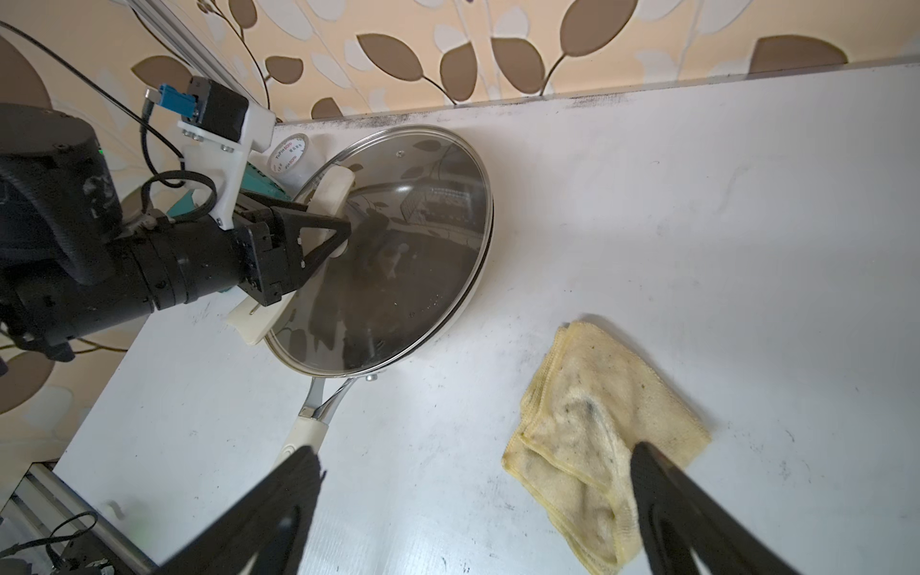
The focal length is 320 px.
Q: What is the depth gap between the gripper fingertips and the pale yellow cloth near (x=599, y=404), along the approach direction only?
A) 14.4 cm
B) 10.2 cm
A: A) 14.4 cm
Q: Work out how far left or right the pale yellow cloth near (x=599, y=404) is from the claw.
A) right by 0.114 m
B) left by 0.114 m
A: A) right by 0.114 m
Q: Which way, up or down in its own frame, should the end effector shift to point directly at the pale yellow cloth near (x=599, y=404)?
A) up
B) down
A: B) down
